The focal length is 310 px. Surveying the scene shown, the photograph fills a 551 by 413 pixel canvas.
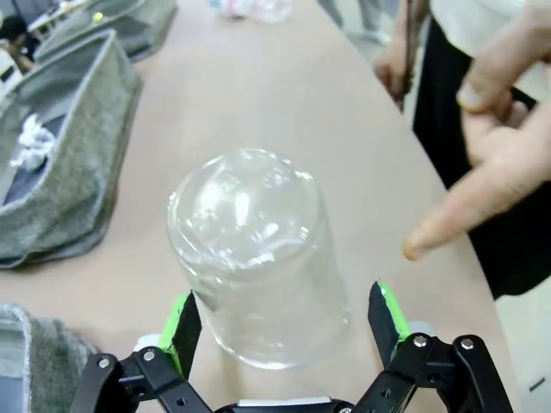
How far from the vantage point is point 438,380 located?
83 millimetres

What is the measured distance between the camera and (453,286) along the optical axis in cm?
18.0

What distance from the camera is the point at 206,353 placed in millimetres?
181

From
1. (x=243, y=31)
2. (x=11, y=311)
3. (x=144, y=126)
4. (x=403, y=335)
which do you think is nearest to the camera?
(x=403, y=335)

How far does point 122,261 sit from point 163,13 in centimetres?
47.6

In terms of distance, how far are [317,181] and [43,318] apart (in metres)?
0.259

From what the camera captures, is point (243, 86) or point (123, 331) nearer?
point (123, 331)

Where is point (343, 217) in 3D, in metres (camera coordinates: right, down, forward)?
(0.050, 0.002, 0.222)

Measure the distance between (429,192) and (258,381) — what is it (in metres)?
0.182

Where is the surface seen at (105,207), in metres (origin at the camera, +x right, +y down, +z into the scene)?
(-0.149, -0.006, 0.251)

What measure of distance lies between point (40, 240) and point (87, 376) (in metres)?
0.193

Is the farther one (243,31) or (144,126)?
(243,31)

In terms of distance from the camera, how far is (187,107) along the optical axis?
329mm

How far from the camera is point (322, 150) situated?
0.262 meters

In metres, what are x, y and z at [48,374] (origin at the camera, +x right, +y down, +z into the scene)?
(-0.127, 0.090, 0.128)

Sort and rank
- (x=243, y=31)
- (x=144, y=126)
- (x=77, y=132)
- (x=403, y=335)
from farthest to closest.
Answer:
(x=243, y=31)
(x=144, y=126)
(x=77, y=132)
(x=403, y=335)

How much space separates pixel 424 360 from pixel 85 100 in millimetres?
309

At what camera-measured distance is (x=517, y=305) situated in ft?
3.119

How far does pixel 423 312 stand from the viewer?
175mm

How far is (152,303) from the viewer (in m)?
0.205

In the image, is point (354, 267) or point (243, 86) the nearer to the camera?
point (354, 267)

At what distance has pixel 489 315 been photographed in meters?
0.163

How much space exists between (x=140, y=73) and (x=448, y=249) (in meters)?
0.448
